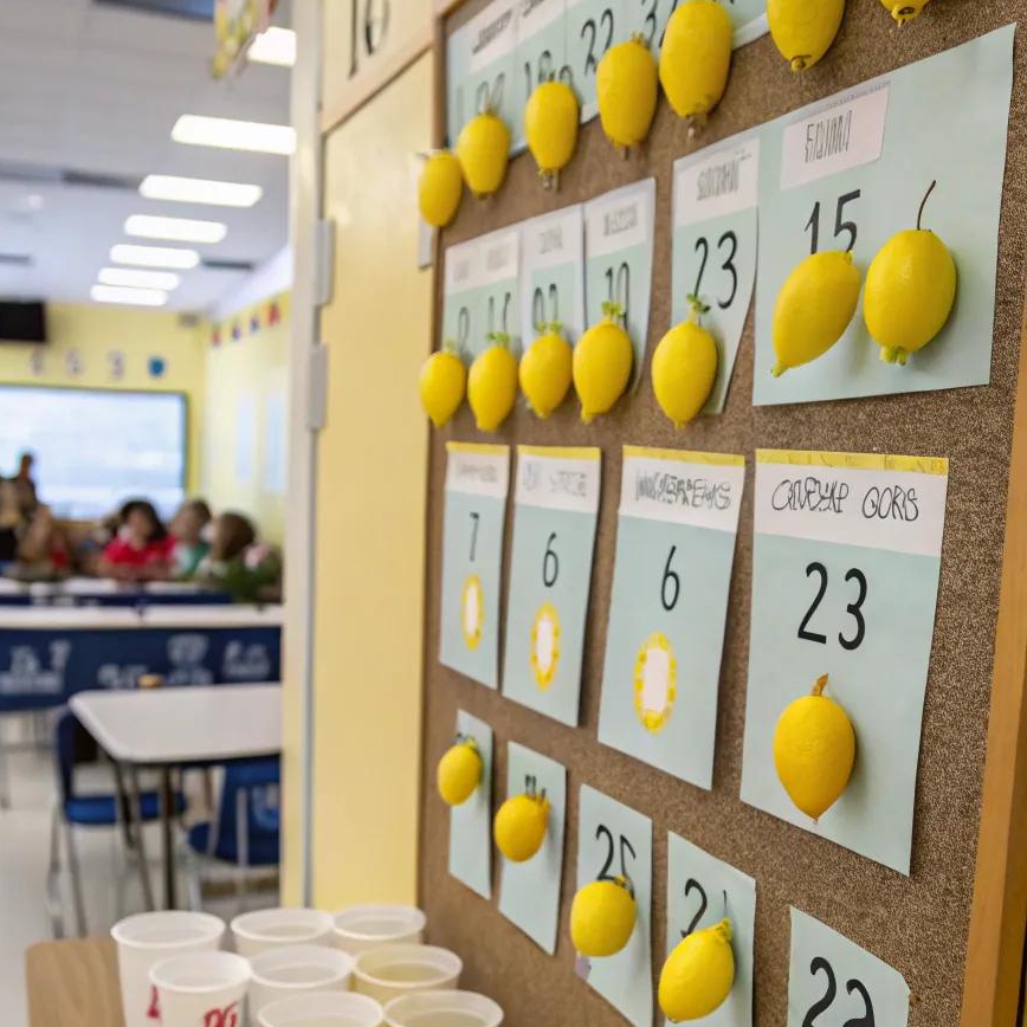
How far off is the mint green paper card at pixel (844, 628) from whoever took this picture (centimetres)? ~71.9 cm
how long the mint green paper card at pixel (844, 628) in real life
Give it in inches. ~7.0 in
